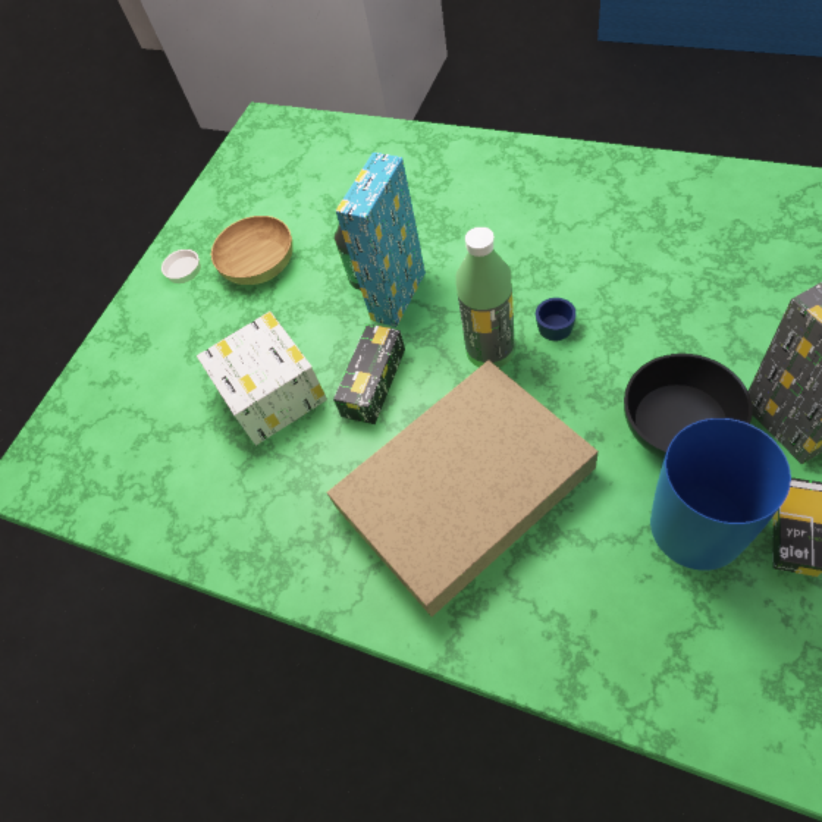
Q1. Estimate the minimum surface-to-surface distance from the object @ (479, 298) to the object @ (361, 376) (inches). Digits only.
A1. 3

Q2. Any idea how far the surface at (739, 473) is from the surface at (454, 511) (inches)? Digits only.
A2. 12

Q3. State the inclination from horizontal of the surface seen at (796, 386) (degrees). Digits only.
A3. 90

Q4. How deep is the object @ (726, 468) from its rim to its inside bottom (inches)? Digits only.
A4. 5

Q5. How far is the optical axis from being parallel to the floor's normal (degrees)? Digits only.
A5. 32

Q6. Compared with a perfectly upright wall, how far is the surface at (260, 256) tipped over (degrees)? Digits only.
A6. 90

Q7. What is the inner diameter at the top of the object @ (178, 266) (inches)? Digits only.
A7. 2

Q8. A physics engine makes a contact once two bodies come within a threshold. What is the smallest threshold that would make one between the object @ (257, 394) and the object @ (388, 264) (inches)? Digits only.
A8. 4

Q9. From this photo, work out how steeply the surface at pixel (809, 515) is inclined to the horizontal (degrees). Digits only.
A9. 0

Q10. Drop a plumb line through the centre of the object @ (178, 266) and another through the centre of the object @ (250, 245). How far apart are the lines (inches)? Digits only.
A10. 5

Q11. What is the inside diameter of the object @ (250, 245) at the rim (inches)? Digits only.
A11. 5

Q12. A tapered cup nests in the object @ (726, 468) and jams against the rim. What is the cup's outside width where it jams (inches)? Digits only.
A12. 4

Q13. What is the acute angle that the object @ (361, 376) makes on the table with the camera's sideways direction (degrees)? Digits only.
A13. 71

